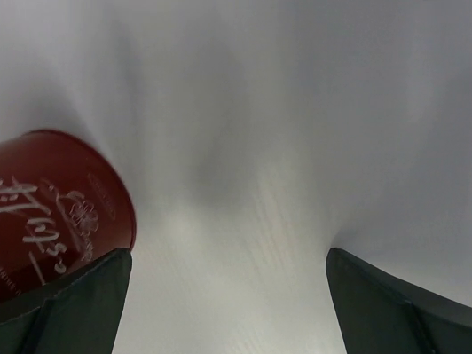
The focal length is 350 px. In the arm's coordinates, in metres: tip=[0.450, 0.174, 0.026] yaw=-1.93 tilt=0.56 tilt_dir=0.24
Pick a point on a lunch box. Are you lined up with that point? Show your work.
Lunch box: at (28, 216)
Going straight down, the gripper lands at: (239, 239)
Offset right in the image ~ -0.061 m
Offset up in the image ~ 0.026 m
Image right, in the arm's axes = (cos(yaw), sin(yaw)) = (cos(-1.93), sin(-1.93)) = (-0.352, -0.936)
Image up, in the arm's axes = (-sin(yaw), cos(yaw)) = (0.936, -0.352)
Move = offset right * image right + offset up * image up = -0.061 * (-0.352, -0.936) + 0.026 * (0.936, -0.352) = (0.046, 0.048) m
New position = tip + move = (0.450, 0.174) + (0.046, 0.048) = (0.496, 0.222) m
Length of the move = sqrt(0.046**2 + 0.048**2) = 0.066 m
Lined up (within 0.02 m)? 0.066 >= 0.02, so no
